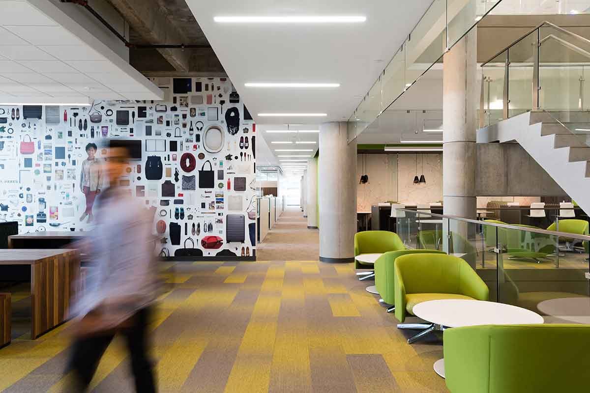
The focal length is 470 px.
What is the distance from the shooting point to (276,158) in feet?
67.1

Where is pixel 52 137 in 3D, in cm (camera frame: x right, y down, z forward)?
(-490, -120, 946)

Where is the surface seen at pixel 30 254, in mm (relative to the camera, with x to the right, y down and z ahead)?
(-2728, 601, 4828)

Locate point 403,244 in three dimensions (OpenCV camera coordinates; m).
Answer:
(1.68, 0.75, 7.25)

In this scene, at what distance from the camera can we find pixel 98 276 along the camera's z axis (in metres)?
2.54

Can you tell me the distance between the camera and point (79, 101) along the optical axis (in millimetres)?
8164

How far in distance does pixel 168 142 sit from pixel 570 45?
7077 millimetres

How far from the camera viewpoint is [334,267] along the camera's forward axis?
8898 mm

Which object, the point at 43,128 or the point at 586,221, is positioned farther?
the point at 43,128

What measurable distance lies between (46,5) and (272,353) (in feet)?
12.3

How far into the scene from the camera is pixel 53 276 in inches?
189

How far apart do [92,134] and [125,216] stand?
7.69 metres

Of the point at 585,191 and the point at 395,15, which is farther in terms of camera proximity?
the point at 585,191

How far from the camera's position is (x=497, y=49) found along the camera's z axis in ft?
28.4

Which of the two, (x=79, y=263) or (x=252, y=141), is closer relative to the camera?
(x=79, y=263)

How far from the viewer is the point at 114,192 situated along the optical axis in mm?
2605

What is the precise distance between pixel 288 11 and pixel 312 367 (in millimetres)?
2960

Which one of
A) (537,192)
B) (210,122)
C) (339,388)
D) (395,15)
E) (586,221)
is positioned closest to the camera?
(339,388)

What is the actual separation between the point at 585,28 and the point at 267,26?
6.61 meters

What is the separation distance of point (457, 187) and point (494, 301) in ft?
7.65

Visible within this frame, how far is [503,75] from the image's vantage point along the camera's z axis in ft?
23.6

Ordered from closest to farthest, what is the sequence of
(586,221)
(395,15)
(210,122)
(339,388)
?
(339,388)
(395,15)
(586,221)
(210,122)

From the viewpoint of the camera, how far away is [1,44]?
503 centimetres
